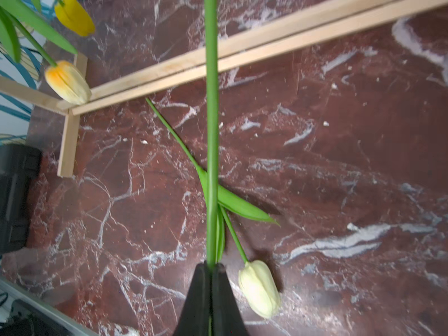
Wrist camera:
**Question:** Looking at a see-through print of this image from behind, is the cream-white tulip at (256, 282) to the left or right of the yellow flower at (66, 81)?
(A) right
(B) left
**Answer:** (B) left

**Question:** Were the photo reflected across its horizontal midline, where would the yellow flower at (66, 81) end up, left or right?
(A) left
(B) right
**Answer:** (A) left

